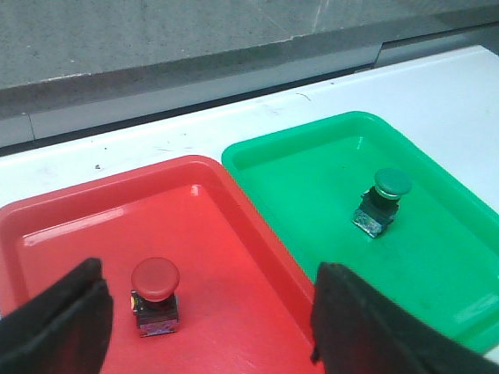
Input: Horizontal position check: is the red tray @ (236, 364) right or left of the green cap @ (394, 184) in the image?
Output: left
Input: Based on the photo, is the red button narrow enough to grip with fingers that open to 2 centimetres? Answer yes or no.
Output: No.
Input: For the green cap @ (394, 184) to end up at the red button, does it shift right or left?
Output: left
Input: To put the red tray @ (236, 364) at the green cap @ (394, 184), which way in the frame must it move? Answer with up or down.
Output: up
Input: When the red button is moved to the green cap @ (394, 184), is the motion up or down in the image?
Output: up
